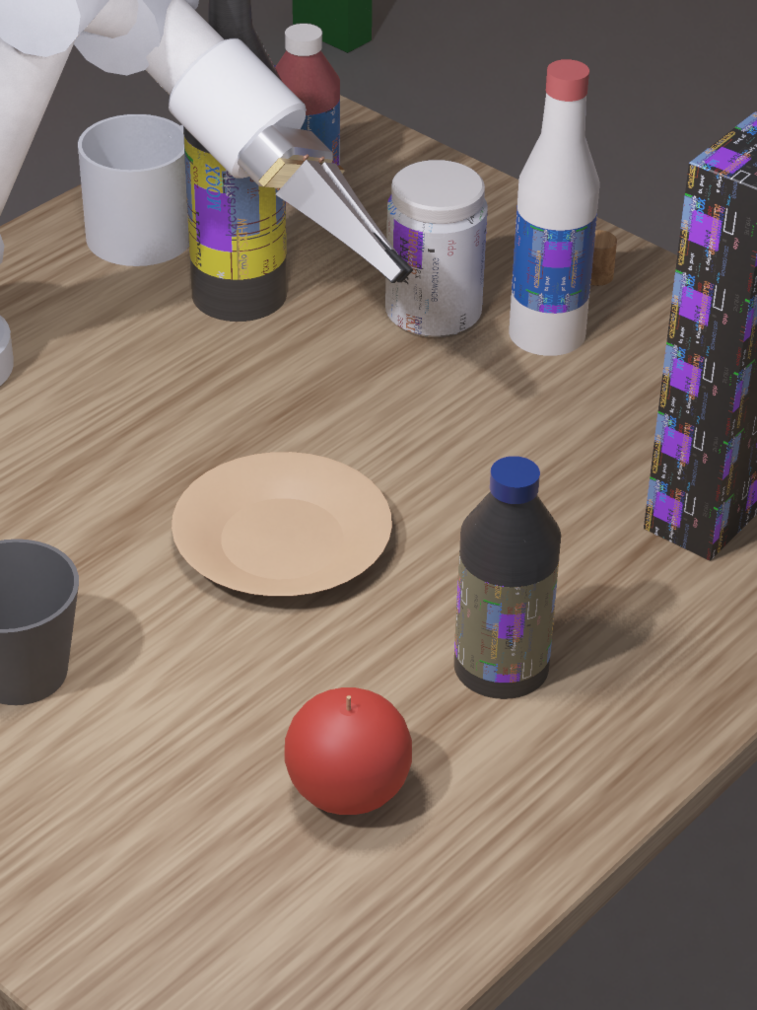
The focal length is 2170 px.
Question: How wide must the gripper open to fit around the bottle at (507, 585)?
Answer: 0.06 meters

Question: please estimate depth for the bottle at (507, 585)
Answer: 1.33 meters

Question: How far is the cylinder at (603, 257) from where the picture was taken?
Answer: 1.73 meters

